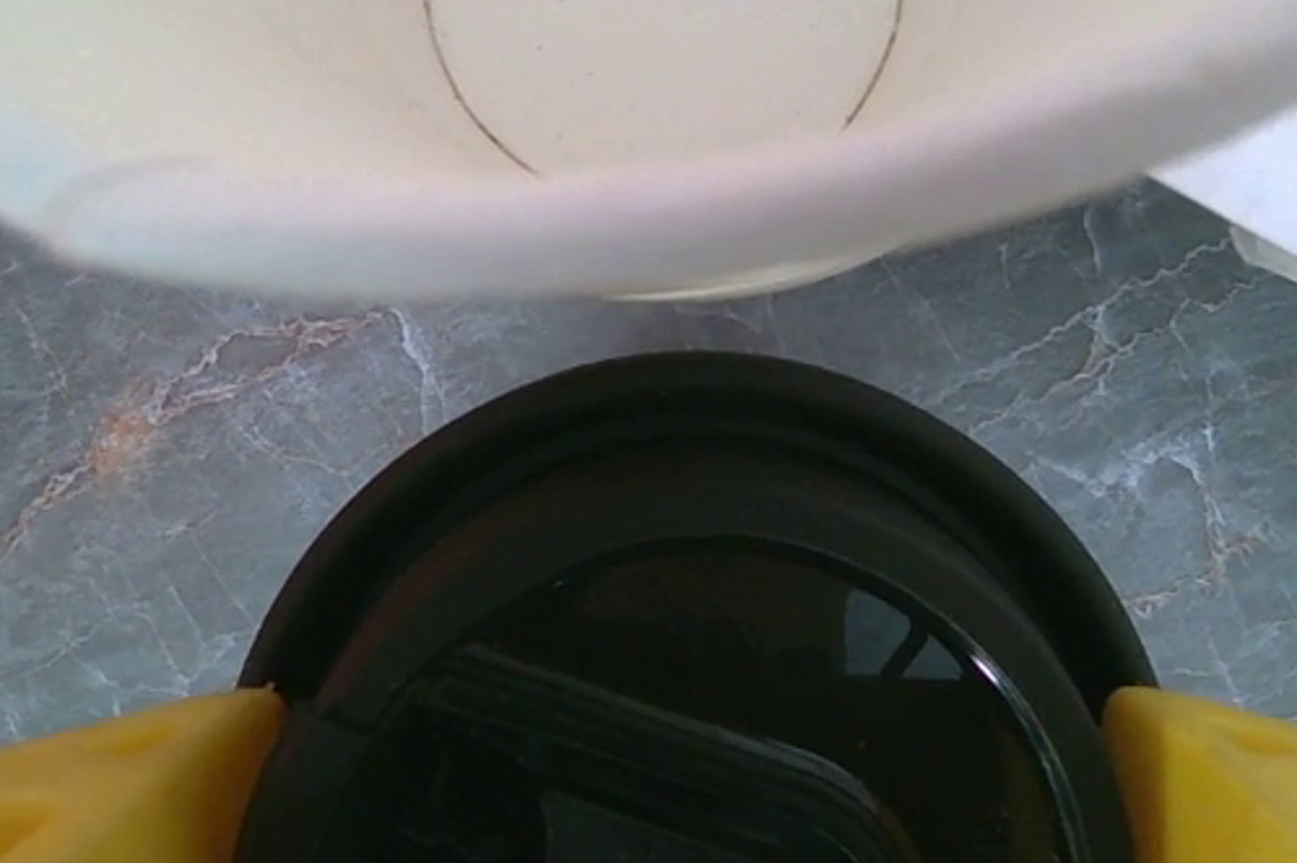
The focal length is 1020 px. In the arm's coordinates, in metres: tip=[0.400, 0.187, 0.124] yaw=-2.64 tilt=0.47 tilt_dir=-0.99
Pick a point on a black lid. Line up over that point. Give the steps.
Black lid: at (679, 651)
Spot straight below the gripper: (693, 737)
Error right in the image ≈ -0.001 m
Error up in the image ≈ 0.011 m
Image right, in the arm's axes = (cos(yaw), sin(yaw)) = (cos(-2.64), sin(-2.64)) = (-0.877, -0.481)
Image up, in the arm's axes = (-sin(yaw), cos(yaw)) = (0.481, -0.877)
Move = error right × image right + error up × image up = -0.001 × (-0.877, -0.481) + 0.011 × (0.481, -0.877) = (0.006, -0.009) m
New position = tip + move = (0.400, 0.187) + (0.006, -0.009) = (0.406, 0.178) m
Distance to move = √(0.006² + (-0.009)²) = 0.011 m
Lined up before moving (within 0.02 m)? 0.011 < 0.02, so yes
